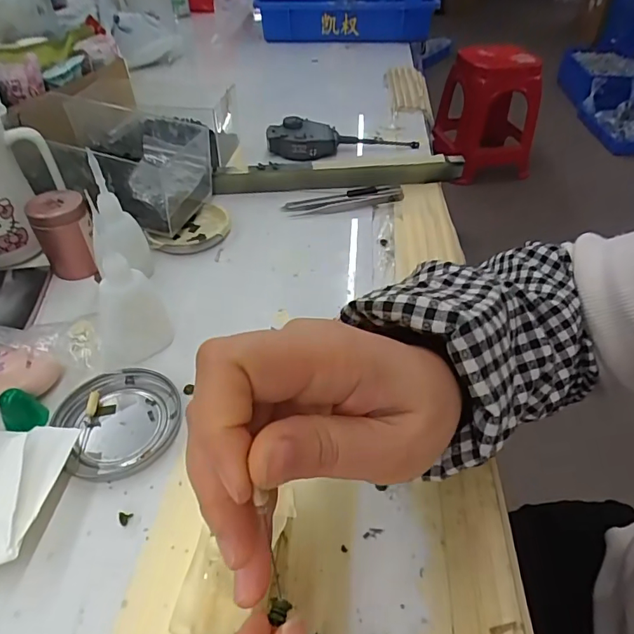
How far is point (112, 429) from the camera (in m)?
0.299
